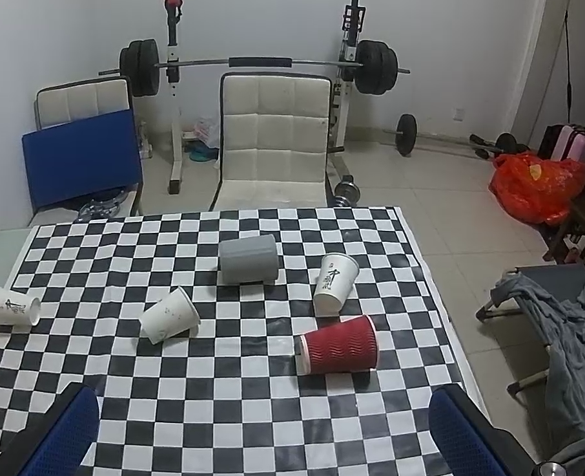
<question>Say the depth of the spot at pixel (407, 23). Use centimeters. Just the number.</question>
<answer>220.2</answer>
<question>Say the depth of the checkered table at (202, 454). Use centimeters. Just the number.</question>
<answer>46.8</answer>
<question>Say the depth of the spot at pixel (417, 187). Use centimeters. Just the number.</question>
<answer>232.7</answer>
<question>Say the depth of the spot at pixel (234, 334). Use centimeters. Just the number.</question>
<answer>62.4</answer>
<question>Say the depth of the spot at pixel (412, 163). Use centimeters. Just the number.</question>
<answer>256.0</answer>
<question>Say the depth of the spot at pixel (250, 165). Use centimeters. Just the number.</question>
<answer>144.2</answer>
